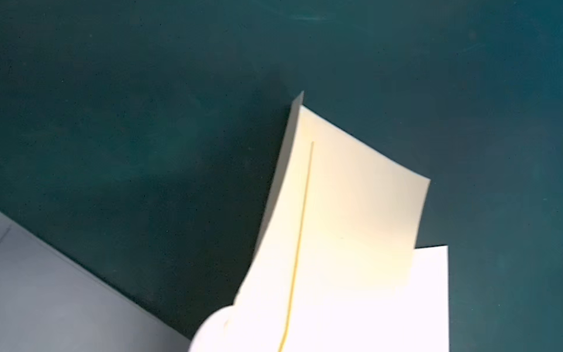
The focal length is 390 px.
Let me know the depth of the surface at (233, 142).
approx. 7.6 inches
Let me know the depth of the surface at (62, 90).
approx. 6.3 inches
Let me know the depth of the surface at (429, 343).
approx. 10.3 inches
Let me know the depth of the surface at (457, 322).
approx. 11.2 inches
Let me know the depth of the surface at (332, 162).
approx. 8.8 inches
